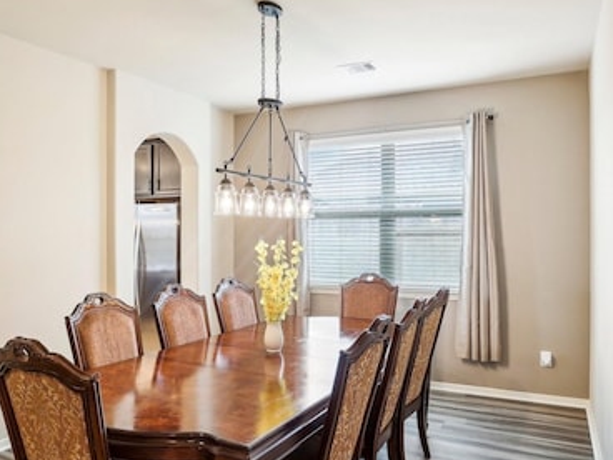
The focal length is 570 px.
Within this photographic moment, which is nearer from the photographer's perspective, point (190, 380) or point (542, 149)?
point (190, 380)

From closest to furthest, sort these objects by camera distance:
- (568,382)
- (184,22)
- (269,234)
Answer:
(184,22)
(568,382)
(269,234)

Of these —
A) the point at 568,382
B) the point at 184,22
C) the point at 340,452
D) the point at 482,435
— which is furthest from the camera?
the point at 568,382

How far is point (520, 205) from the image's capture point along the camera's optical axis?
4841mm

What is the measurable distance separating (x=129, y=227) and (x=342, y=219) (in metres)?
2.07

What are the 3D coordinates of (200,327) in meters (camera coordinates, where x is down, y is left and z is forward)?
(0.61, 0.67, 3.53)

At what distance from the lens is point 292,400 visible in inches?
85.6

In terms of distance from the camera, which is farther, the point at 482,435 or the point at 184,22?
the point at 482,435

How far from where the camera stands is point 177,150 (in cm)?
530

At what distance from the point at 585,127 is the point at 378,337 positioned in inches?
130

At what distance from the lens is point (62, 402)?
1.62 metres

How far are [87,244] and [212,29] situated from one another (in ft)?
6.07

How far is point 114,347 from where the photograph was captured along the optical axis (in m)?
2.85

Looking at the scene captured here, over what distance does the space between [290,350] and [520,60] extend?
2792 mm

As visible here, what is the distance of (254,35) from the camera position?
11.9 feet

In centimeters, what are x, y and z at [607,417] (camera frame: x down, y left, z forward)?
(96, -153, 308)

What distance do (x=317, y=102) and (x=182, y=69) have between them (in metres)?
1.60

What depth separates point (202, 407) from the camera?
206 cm

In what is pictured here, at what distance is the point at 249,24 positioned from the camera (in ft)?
11.2

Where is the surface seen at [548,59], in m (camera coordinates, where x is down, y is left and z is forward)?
(-1.23, -1.73, 4.32)

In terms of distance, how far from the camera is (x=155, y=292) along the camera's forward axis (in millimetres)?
5144

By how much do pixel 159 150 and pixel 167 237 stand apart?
36.2 inches

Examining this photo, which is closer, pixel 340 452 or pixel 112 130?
pixel 340 452
